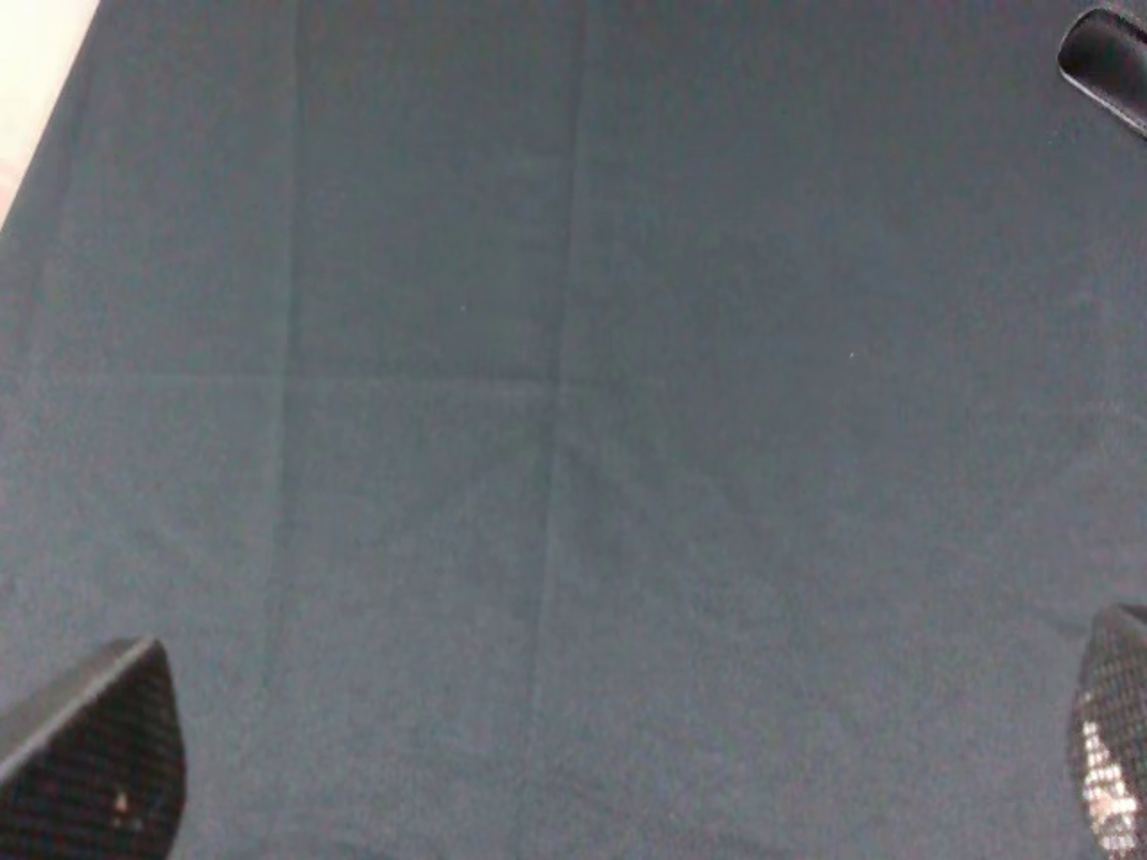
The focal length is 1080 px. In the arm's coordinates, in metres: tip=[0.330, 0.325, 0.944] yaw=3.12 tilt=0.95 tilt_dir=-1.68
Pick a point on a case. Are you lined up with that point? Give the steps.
Case: pixel (1112, 61)
Going straight down, the gripper lands: below the image
Error right in the image ≈ 0.239 m
Error up in the image ≈ 0.328 m
Image right, in the arm's axes = (cos(yaw), sin(yaw)) = (cos(3.12), sin(3.12)) = (-1.000, 0.022)
Image up, in the arm's axes = (-sin(yaw), cos(yaw)) = (-0.022, -1.000)
Move = error right × image right + error up × image up = 0.239 × (-1.000, 0.022) + 0.328 × (-0.022, -1.000) = (-0.246, -0.323) m
Goal = tip + move = (0.330, 0.325) + (-0.246, -0.323) = (0.084, 0.002) m
Distance to move = √((-0.246)² + (-0.323)²) = 0.406 m
Lined up (within 0.02 m)? 0.406 ≥ 0.02, so no
